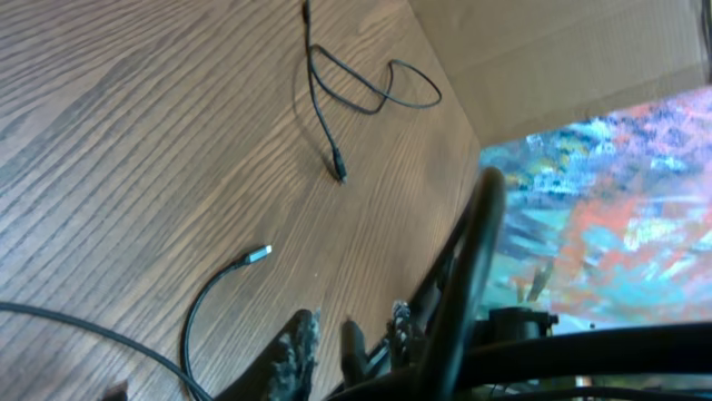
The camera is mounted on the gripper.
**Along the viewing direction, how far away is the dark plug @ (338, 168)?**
43.6 cm

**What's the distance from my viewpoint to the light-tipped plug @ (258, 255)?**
33.7 cm

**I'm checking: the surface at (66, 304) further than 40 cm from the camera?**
No

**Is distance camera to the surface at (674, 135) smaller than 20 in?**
No

